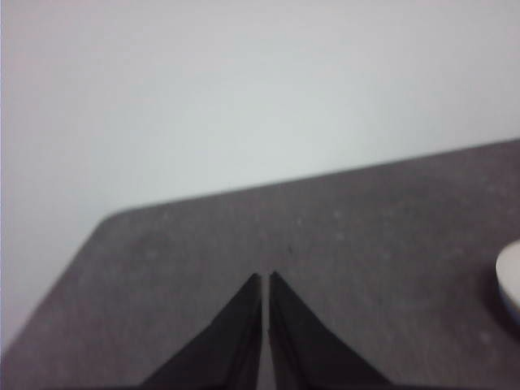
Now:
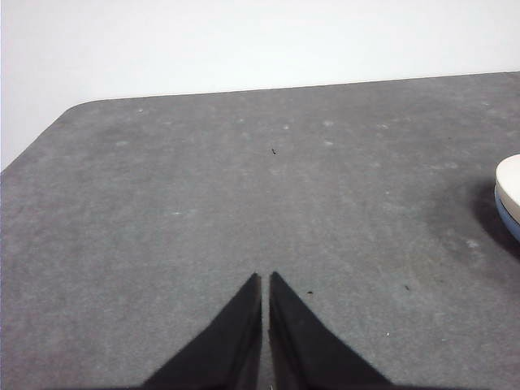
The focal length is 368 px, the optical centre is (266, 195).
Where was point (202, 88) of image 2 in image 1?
[220, 188]
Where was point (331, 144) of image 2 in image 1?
[343, 237]
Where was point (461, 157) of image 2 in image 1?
[466, 241]
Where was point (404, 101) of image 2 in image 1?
[406, 185]
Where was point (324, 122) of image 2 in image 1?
[334, 213]
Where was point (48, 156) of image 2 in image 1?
[87, 273]
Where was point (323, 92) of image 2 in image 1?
[330, 181]
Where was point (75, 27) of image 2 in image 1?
[107, 150]
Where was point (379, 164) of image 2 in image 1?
[389, 255]
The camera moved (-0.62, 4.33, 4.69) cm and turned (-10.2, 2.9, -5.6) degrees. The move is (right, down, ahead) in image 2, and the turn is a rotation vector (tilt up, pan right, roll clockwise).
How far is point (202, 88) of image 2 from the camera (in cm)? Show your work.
Match in image 1: (220, 188)
Lens distortion: small
With the camera's turn undone = (220, 188) rotated by (10.2, -2.9, 5.6) degrees = (204, 116)
Shift in y = 116 - 88 = 28 px
Pixels from centre = 116 - 195 = -79 px
Depth = (focal length * move down - pixels from centre * move ahead) / shift = (368 * 4.33 - (-79) * 4.69) / 28 = (1593.44 - (-370.51)) / 28 = 1963.95 / 28 = 70.1 cm
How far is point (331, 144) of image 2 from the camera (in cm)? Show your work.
Match in image 1: (343, 237)
Lens distortion: small
With the camera's turn undone = (343, 237) rotated by (10.2, -2.9, 5.6) degrees = (322, 178)
Shift in y = 178 - 144 = 34 px
Pixels from centre = 178 - 195 = -17 px
Depth = (focal length * move down - pixels from centre * move ahead) / shift = (368 * 4.33 - (-17) * 4.69) / 34 = (1593.44 - (-79.73)) / 34 = 1673.17 / 34 = 49.2 cm
